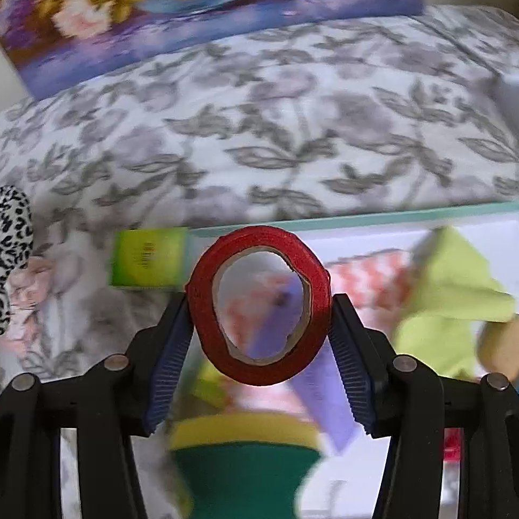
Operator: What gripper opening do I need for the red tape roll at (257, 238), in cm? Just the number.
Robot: 5.0
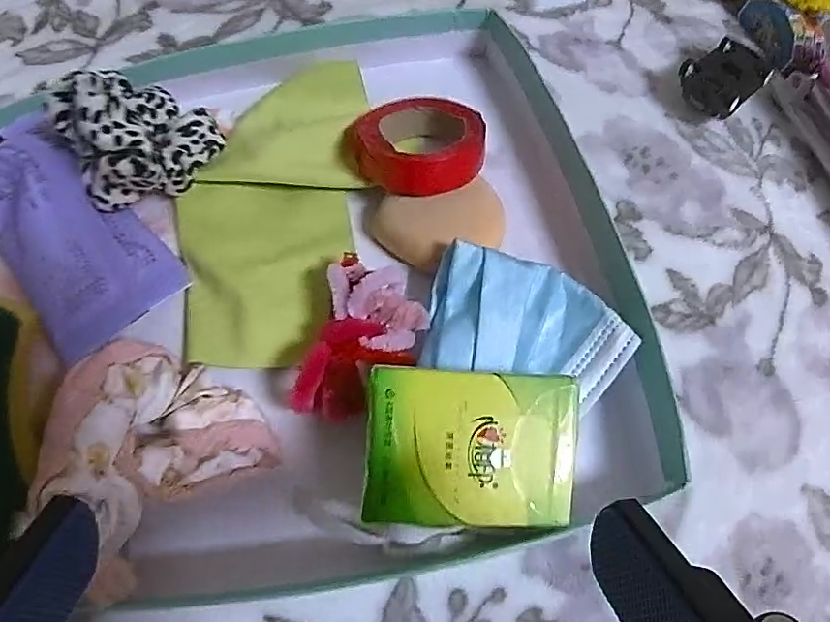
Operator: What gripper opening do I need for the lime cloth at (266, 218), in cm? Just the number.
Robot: 6.9
